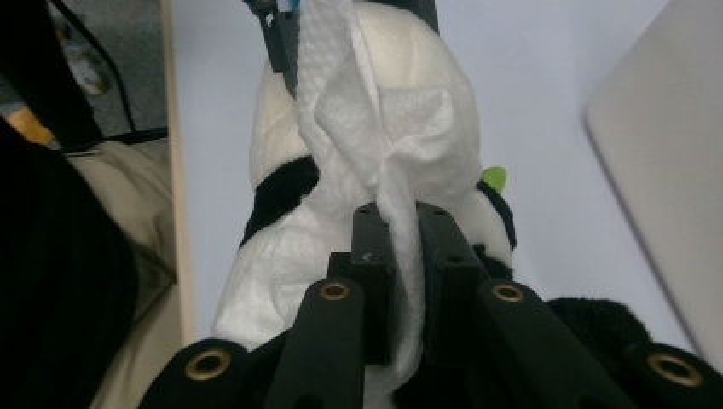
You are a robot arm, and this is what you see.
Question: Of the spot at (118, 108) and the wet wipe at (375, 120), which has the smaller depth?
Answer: the wet wipe at (375, 120)

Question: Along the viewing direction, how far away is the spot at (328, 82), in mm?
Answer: 124 mm

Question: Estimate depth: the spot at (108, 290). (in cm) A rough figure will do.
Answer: 32 cm

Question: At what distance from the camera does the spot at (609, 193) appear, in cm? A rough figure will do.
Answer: 28 cm

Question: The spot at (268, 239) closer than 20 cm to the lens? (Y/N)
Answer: Y

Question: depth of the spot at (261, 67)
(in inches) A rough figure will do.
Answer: 12 in

